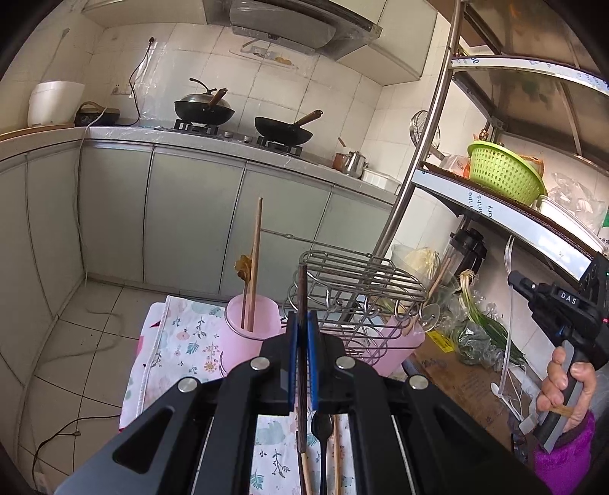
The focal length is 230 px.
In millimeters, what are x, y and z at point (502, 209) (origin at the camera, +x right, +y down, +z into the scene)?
(385, -97, 323)

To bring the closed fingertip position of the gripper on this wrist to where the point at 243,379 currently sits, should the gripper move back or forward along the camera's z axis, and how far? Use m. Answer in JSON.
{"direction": "back", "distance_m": 0.060}

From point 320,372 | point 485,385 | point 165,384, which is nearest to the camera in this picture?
point 320,372

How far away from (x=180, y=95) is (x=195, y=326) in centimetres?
138.9

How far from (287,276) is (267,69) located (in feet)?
4.182

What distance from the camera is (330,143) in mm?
1442

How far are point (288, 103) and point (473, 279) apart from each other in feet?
4.533

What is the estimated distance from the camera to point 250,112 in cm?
121.2

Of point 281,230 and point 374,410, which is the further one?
point 281,230

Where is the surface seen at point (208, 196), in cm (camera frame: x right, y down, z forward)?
(-38.7, -25.6, 87.9)

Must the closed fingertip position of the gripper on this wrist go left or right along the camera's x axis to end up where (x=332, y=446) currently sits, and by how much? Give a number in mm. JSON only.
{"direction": "right", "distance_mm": 45}

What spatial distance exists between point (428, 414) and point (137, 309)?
1186mm

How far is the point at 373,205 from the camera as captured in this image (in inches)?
44.12

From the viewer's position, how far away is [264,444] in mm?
244

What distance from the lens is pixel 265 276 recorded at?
3.793 ft

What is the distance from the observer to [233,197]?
35.94 inches

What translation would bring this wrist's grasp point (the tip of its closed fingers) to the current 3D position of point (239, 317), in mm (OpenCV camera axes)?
(-66, 26, 104)

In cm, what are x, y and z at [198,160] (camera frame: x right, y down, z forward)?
(-40.7, -38.8, 79.4)

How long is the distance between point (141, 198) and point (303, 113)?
108.9 cm

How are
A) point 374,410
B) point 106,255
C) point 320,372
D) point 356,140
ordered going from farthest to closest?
point 356,140 > point 106,255 > point 320,372 > point 374,410

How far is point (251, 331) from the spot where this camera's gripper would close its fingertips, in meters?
0.116

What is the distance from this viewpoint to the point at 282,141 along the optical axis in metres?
1.085

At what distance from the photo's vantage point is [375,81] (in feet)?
4.159

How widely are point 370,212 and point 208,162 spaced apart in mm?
794

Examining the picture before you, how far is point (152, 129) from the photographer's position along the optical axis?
0.674m

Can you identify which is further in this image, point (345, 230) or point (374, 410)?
point (345, 230)

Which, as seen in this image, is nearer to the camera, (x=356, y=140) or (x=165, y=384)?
(x=165, y=384)
